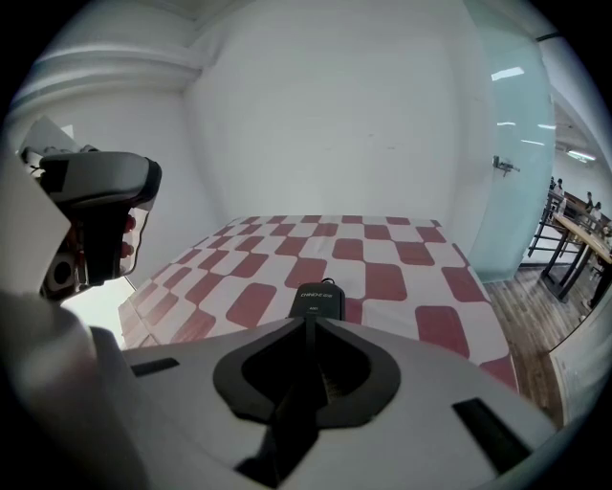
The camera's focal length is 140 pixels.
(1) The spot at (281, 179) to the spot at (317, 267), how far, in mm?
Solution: ~945 mm
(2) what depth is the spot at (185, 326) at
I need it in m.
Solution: ~0.182 m
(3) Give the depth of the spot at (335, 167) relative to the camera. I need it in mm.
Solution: ~872 mm
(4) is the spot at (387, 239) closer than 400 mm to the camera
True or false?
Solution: True
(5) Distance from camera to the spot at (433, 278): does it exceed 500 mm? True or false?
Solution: False
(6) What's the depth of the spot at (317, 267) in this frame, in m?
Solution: ~0.274 m
